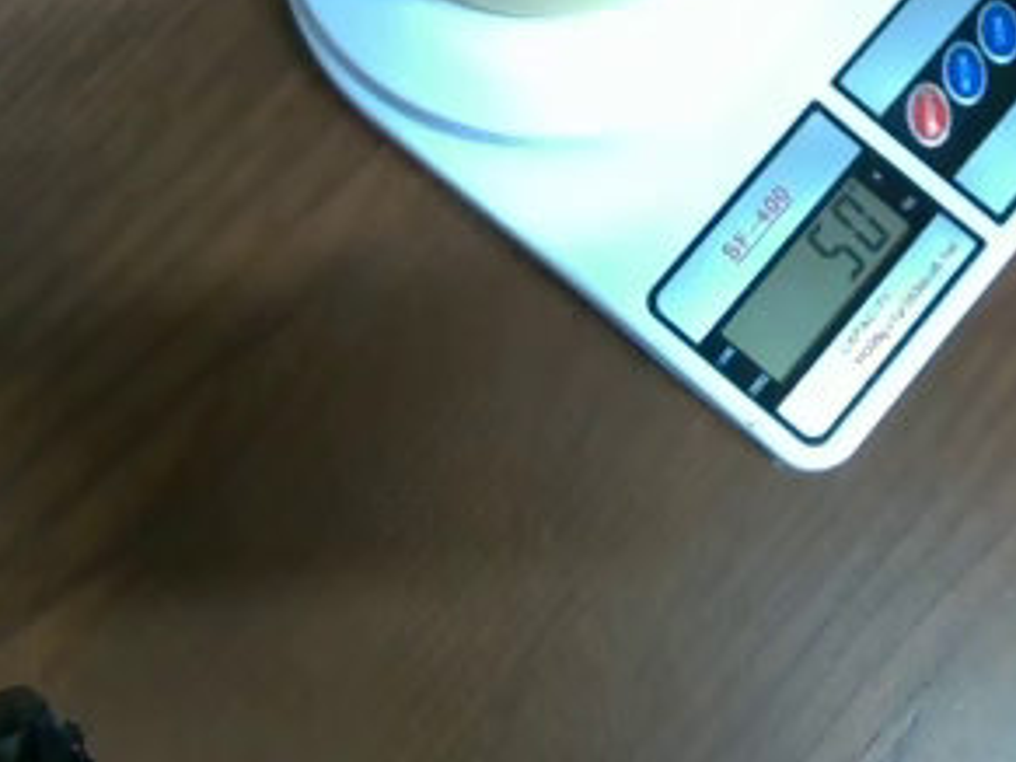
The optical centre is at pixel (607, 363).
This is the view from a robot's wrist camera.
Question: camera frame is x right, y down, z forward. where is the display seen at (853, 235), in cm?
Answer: [6.1, -3.1, 27.8]

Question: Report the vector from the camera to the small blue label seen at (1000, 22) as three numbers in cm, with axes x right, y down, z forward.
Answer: [10.0, -8.6, 28.6]

